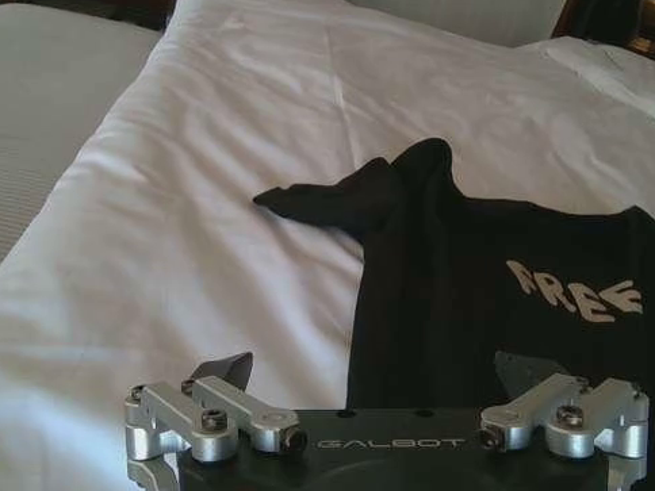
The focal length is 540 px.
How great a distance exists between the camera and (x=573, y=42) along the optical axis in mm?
1765

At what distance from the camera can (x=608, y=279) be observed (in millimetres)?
544

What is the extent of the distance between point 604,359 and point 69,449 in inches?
15.63

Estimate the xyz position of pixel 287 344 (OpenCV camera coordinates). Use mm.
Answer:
(-28, 69, 375)

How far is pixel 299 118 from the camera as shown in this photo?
0.718 m

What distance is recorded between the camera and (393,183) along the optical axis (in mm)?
544

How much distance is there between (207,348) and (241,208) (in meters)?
0.181

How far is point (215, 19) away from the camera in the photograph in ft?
3.523

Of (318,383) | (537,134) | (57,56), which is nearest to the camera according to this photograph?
(318,383)

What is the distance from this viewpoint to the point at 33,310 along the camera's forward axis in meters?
0.353

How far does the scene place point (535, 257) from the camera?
0.545 meters

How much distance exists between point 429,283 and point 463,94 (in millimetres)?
681

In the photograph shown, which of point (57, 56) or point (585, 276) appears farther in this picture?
point (57, 56)

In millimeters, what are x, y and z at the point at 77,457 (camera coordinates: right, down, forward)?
(-128, 109, 278)

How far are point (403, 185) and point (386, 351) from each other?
22.4cm

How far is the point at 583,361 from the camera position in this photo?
42.8 cm

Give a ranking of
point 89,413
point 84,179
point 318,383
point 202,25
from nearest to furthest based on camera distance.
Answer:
point 89,413 → point 318,383 → point 84,179 → point 202,25

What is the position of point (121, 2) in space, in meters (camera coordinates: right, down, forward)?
(-1.107, -1.311, 2.876)

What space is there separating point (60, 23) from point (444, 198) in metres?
1.241

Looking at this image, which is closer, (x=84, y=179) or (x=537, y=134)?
(x=84, y=179)

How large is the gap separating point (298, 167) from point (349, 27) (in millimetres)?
761

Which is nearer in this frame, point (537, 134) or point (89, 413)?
point (89, 413)

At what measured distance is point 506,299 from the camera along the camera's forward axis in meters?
0.461
